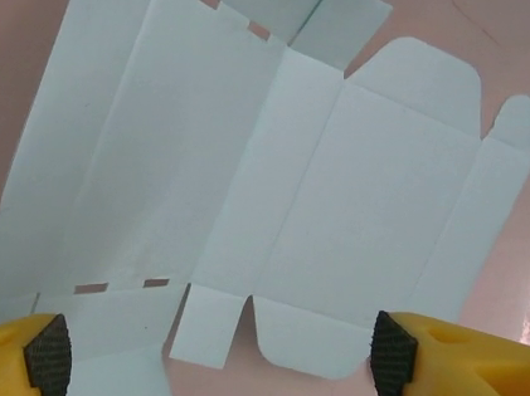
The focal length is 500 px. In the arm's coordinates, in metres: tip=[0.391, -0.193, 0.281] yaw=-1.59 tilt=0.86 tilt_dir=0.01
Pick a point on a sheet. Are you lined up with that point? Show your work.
Sheet: pixel (238, 170)
Spot straight below the gripper: (239, 361)
Error right in the image: about 0.003 m
Error up in the image: about 0.101 m
Image right, in the arm's axes = (cos(yaw), sin(yaw)) = (cos(-1.59), sin(-1.59)) = (-0.019, -1.000)
Image up, in the arm's axes = (-sin(yaw), cos(yaw)) = (1.000, -0.019)
Move = error right * image right + error up * image up = 0.003 * (-0.019, -1.000) + 0.101 * (1.000, -0.019) = (0.101, -0.005) m
New position = tip + move = (0.391, -0.193) + (0.101, -0.005) = (0.492, -0.198) m
Length of the move = sqrt(0.101^2 + (-0.005)^2) = 0.101 m
Lined up (within 0.02 m)? 0.101 >= 0.02, so no
